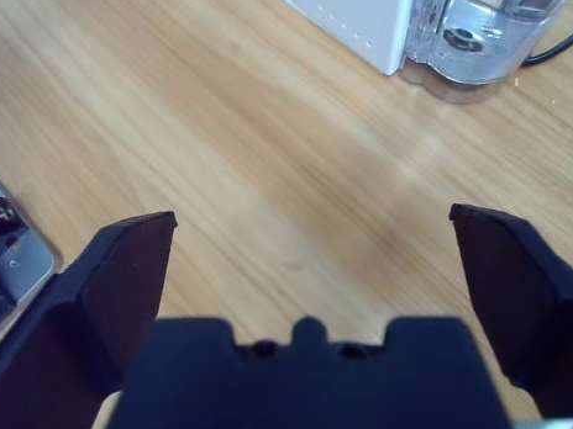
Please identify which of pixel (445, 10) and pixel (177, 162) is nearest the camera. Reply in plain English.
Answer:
Pixel (445, 10) is closest.
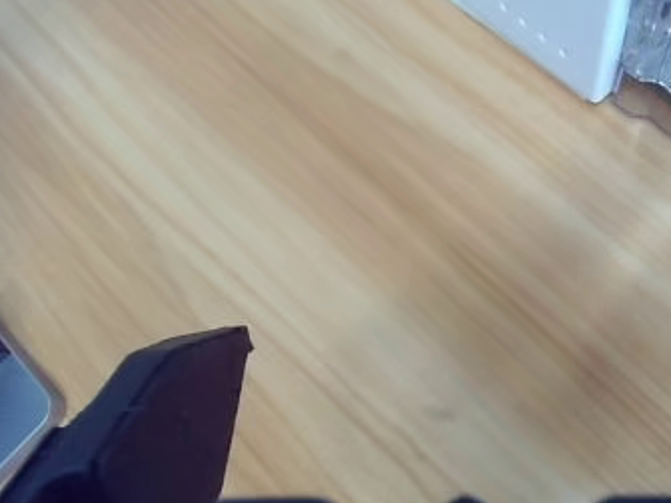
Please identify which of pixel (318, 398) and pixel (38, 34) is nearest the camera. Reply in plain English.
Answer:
Pixel (318, 398) is closest.
